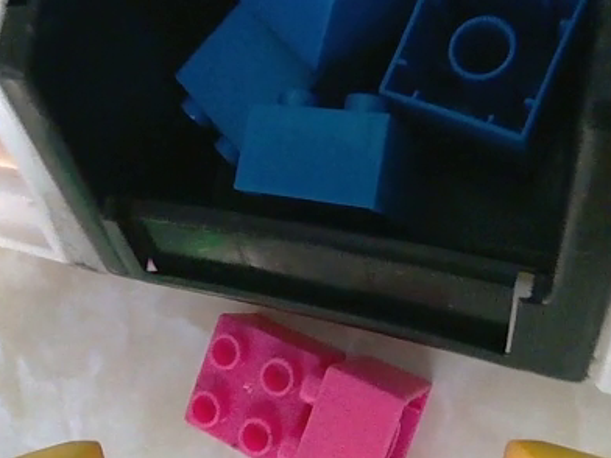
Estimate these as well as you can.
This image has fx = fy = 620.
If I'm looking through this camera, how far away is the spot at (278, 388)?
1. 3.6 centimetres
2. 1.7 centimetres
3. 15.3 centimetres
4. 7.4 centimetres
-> 3.
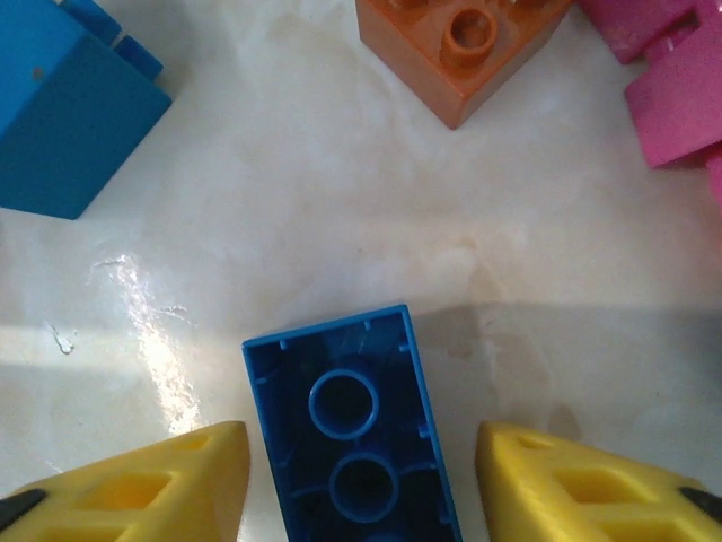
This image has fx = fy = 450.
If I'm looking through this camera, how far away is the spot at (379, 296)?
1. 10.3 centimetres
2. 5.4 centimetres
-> 1.
